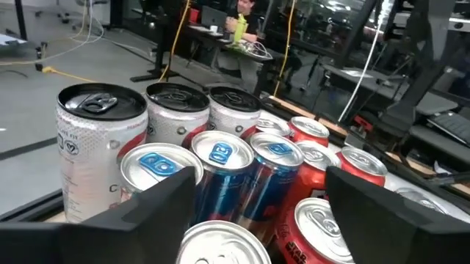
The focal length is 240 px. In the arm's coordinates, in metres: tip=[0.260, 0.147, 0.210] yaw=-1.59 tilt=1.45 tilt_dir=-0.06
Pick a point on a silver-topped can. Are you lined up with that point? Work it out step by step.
Silver-topped can: pixel (219, 246)
Where the gripper would land, going straight down: (227, 250)
Gap right in the image ≈ -0.005 m
Gap up in the image ≈ 0.002 m
Image right, in the arm's axes = (cos(yaw), sin(yaw)) = (cos(-1.59), sin(-1.59)) = (-0.019, -1.000)
Image up, in the arm's axes = (-sin(yaw), cos(yaw)) = (1.000, -0.019)
Move = gap right × image right + gap up × image up = -0.005 × (-0.019, -1.000) + 0.002 × (1.000, -0.019) = (0.002, 0.005) m
New position = tip + move = (0.260, 0.147) + (0.002, 0.005) = (0.262, 0.152) m
Length of the move = √(0.002² + 0.005²) = 0.005 m
Lined up (within 0.02 m)? 0.005 < 0.02, so yes
